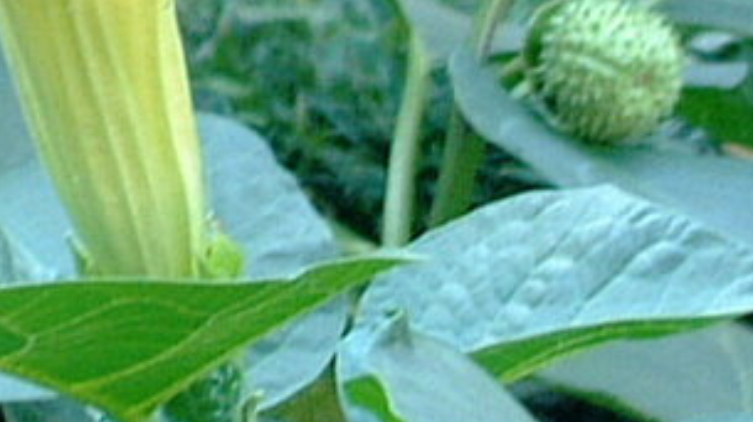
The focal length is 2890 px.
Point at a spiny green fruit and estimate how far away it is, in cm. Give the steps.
Pixel: (606, 65)
Edges: (534, 18), (670, 112)
Size in pixels = √((670 − 534)² + (112 − 18)²) = 165 px
Actual size ≈ 3.8 cm
Depth = focal length × actual size / size in pixels = 2890 × 3.8 / 165 = 66.6 cm
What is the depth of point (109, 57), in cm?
51.0
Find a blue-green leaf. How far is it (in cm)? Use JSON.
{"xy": [578, 280], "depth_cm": 50.1}
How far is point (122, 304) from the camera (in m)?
0.45
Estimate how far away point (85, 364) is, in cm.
47.2
